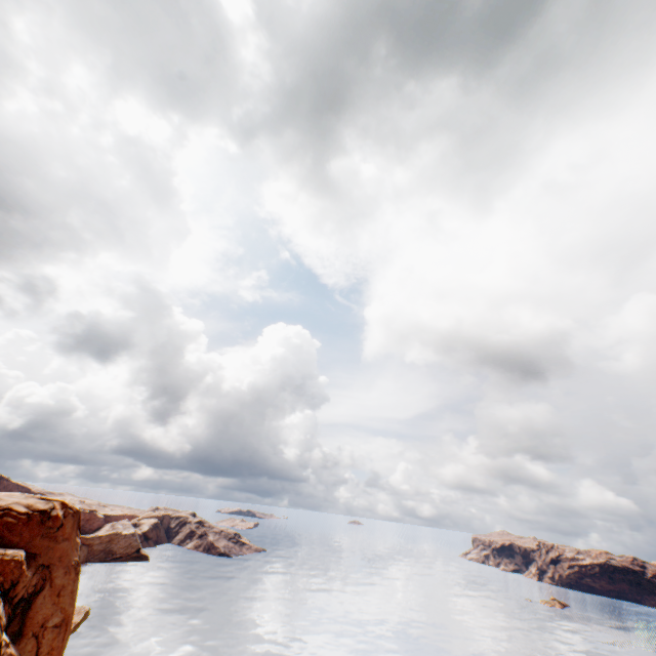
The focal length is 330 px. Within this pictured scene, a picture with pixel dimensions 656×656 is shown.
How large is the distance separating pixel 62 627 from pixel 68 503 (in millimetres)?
12849

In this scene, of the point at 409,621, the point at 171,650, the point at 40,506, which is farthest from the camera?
the point at 409,621

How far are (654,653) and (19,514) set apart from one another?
411ft

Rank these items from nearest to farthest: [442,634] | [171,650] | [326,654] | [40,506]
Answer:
[40,506] → [171,650] → [326,654] → [442,634]

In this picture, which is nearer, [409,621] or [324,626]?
[324,626]

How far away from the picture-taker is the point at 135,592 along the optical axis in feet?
236

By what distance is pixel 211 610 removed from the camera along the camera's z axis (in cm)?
6744

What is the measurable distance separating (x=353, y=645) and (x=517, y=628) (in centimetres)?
4751

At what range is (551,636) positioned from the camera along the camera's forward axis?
76750 millimetres

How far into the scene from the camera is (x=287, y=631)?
61.6 metres

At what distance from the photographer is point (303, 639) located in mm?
59406

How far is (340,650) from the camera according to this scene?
5688 centimetres

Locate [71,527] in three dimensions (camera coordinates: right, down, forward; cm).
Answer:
(-3280, 2547, 4191)

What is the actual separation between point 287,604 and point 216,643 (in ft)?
88.5

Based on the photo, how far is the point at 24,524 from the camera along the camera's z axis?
35.6 meters

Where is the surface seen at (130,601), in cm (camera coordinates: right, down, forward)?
(-4034, 5585, 6706)

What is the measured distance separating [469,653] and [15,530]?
76.9 m

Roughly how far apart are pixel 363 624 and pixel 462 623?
2662cm

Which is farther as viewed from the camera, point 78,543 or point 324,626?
point 324,626

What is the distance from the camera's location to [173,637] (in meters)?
54.4

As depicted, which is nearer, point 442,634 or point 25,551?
point 25,551

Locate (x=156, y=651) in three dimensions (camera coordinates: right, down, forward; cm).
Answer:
(-2586, 4871, 4941)

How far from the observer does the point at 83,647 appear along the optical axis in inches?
1895
